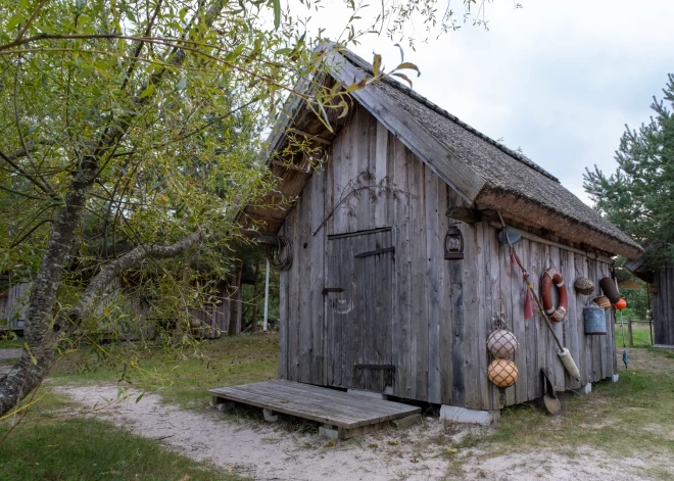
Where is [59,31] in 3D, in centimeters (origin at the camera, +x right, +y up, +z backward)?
(-117, 88, -213)

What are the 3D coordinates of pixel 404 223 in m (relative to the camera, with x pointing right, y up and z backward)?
(0.79, 0.20, -5.86)

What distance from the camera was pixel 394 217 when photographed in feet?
19.6

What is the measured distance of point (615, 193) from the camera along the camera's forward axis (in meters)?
14.1

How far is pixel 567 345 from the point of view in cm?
672

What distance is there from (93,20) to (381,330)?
4503 millimetres

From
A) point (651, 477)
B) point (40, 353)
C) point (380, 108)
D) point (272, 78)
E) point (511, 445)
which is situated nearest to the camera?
point (272, 78)

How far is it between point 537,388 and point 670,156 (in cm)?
961

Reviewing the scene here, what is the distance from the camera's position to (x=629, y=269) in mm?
13547

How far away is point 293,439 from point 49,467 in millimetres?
2146

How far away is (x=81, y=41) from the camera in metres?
2.19

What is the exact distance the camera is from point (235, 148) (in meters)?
4.01

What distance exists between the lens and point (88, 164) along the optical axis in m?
2.92

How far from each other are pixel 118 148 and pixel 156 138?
335 millimetres

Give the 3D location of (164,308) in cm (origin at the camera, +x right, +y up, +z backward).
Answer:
(-128, -51, -375)

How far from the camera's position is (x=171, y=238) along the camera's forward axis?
4.14 m

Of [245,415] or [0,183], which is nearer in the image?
[0,183]

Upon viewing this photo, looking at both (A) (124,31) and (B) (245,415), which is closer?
(A) (124,31)

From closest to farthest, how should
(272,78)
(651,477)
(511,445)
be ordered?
(272,78), (651,477), (511,445)

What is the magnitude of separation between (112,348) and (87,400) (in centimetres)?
441

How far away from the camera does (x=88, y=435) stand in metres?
4.63

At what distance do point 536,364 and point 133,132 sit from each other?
5058mm

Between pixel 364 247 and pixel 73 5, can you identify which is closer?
pixel 73 5
